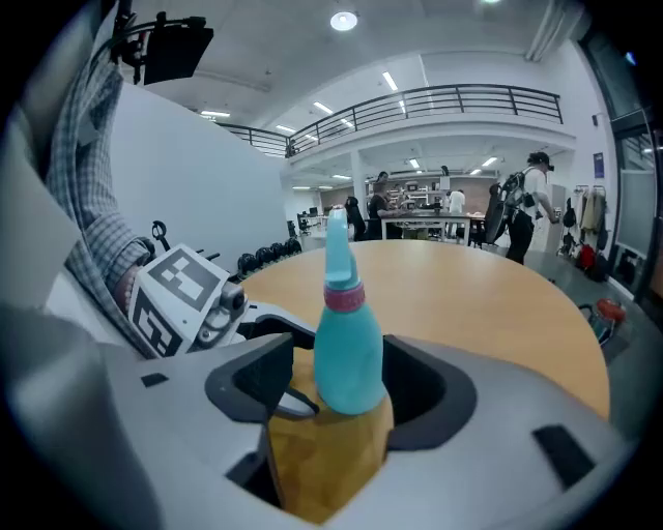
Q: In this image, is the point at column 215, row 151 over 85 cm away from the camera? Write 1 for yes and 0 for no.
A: 1
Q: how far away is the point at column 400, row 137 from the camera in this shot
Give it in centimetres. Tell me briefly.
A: About 342 cm from the camera.
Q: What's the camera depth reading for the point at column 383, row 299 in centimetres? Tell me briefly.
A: Close to 36 cm.
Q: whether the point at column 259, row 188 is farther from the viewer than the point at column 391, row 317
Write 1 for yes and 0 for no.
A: 1
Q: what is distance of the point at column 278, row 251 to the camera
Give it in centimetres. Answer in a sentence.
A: The depth is 321 cm.
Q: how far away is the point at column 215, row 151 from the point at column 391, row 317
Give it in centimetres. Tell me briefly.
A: Just about 324 cm.
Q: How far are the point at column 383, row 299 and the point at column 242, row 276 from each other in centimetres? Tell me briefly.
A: Approximately 286 cm.
